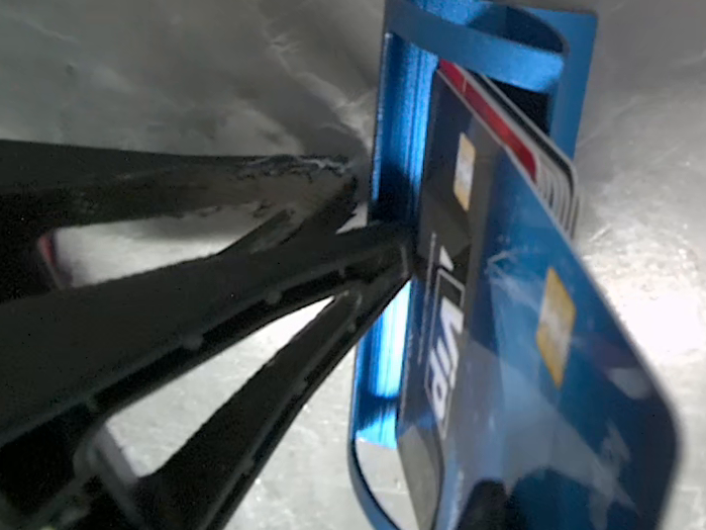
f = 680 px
(1) What's the distance from my viewpoint to the blue tray near (381,369)?
A: 9.8 cm
B: 16.9 cm
Solution: B: 16.9 cm
(2) Give the depth of the spot at (697,195) relative to the camera.
A: 29.2 cm
B: 6.9 cm
C: 14.2 cm
Solution: C: 14.2 cm
(3) Give me the depth of the spot at (366,323).
A: 15.3 cm
B: 55.2 cm
C: 29.1 cm
Solution: A: 15.3 cm
(4) distance the blue tray near (381,369) and the spot at (703,183)
A: 8.5 cm
B: 14.6 cm
Solution: A: 8.5 cm
(5) What depth would a depth sensor at the camera report for the spot at (703,183)?
A: 14.0 cm
B: 8.4 cm
Solution: A: 14.0 cm
